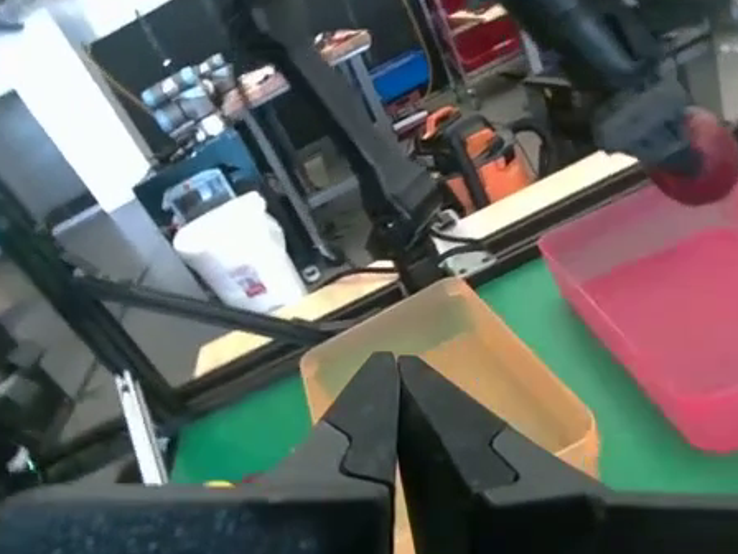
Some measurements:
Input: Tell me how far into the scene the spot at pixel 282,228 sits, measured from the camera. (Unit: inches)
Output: 107.2 inches
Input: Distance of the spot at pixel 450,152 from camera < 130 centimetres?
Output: Nope
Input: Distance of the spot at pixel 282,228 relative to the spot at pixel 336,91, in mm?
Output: 2205 millimetres
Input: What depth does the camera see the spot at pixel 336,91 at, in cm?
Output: 55.6 centimetres
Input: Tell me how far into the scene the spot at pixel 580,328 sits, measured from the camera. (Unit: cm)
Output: 51.1 centimetres
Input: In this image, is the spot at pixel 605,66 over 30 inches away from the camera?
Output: Nope
